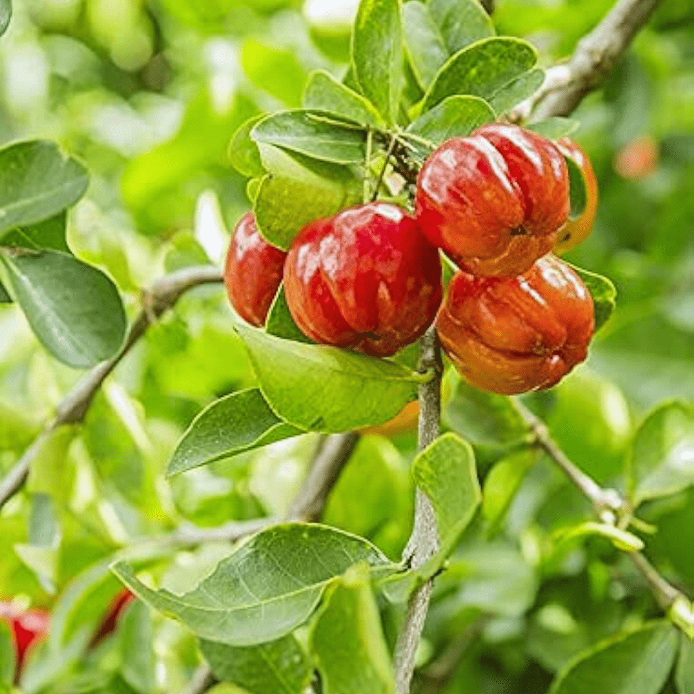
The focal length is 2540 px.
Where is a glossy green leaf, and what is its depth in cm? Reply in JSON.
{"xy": [261, 583], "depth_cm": 34.0}
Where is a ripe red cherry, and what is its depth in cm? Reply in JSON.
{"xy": [364, 280], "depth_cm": 34.1}
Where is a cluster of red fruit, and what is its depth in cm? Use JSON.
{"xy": [402, 266], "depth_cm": 34.1}
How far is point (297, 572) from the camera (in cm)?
34.1
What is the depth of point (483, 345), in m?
0.349
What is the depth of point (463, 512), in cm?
32.3
